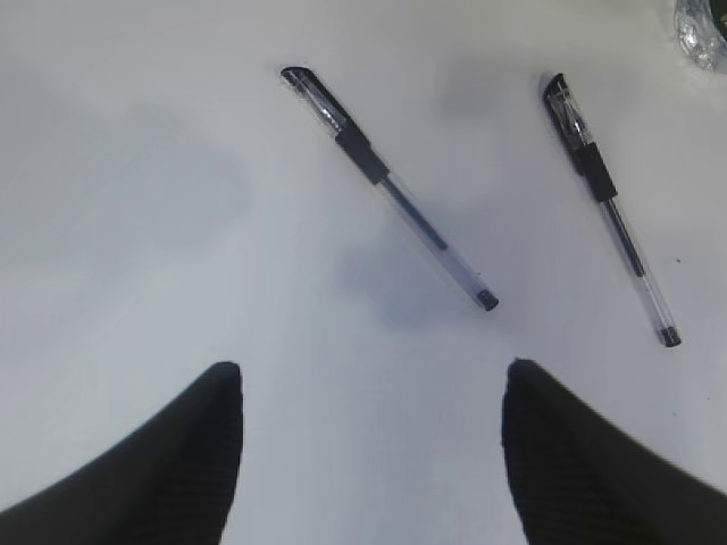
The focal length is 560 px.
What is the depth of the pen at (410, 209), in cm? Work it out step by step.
Actual size ≈ 15.0 cm
Opposite edges: (291, 67), (493, 308)
Size in the image = sqrt((493 - 291)^2 + (308 - 67)^2) = 314 px
Depth = focal length * actual size / size in the image = 560 * 15.0 / 314 = 26.8 cm
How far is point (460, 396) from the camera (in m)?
0.27
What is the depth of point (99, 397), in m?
0.24
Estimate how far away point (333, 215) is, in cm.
26.6
